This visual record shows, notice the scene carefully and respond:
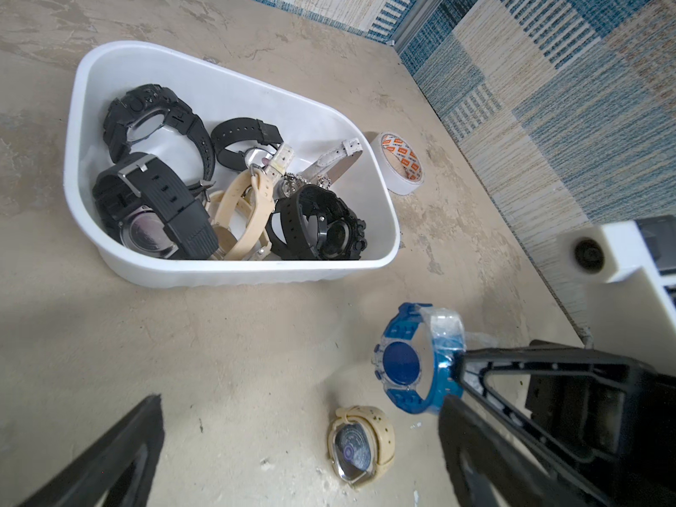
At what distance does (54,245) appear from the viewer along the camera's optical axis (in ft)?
0.511

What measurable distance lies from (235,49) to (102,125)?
0.231 meters

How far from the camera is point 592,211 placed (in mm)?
555

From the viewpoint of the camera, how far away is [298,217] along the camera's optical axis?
22.2cm

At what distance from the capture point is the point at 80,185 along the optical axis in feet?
0.414

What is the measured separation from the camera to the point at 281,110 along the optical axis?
262mm

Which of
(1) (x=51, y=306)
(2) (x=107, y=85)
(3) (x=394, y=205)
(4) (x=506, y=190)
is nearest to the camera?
(1) (x=51, y=306)

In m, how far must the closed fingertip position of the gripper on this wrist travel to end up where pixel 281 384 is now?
0.126

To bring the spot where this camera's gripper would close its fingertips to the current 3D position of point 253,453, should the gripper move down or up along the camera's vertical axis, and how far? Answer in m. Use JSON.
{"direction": "down", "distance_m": 0.074}

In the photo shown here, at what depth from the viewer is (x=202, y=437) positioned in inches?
6.61

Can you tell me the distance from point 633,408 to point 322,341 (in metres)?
0.179

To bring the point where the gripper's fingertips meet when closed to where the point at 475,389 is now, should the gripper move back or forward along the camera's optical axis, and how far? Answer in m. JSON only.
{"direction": "forward", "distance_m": 0.074}

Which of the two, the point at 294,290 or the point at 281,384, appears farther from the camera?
the point at 294,290

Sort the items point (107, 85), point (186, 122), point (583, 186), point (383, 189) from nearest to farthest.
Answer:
point (107, 85), point (186, 122), point (383, 189), point (583, 186)

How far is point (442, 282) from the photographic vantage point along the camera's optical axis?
0.390 metres

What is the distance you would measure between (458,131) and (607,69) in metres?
0.228

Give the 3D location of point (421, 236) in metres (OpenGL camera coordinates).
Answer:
(0.111, 0.022, -0.408)

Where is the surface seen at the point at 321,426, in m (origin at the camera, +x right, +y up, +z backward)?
(-0.014, -0.122, -0.217)

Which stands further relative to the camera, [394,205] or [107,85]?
[394,205]

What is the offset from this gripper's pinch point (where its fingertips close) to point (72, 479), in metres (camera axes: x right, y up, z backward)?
(-0.047, 0.001, 0.039)

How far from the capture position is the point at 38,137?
17.2 cm

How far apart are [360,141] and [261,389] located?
0.240m

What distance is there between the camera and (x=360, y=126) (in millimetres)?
437

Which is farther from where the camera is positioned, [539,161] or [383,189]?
[539,161]

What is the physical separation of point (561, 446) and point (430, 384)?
0.207ft

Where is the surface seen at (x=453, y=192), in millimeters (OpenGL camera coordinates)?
(200, 103, -529)

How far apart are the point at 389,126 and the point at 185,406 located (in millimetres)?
472
